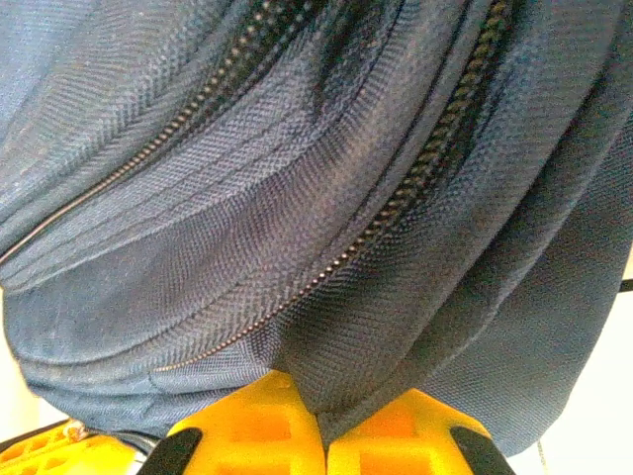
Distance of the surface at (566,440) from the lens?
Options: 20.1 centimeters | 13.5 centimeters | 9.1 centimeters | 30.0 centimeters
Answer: 13.5 centimeters
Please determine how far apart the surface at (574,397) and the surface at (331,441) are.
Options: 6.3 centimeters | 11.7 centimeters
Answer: 11.7 centimeters
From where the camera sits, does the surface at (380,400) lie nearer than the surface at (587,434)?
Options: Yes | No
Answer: Yes
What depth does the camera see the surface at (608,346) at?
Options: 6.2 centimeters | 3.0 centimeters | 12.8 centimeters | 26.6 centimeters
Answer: 12.8 centimeters
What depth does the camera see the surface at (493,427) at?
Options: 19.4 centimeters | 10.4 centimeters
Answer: 10.4 centimeters
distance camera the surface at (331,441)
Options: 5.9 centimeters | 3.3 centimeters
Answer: 5.9 centimeters
